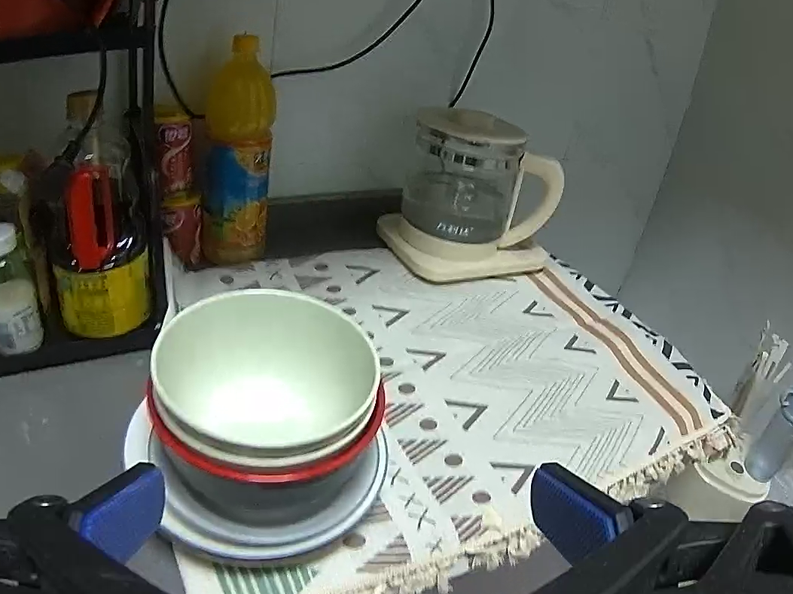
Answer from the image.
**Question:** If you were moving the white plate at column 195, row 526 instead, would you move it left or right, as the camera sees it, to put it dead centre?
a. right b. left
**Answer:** a. right

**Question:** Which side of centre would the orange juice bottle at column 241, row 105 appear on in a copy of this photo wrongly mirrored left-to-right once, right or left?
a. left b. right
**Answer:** b. right

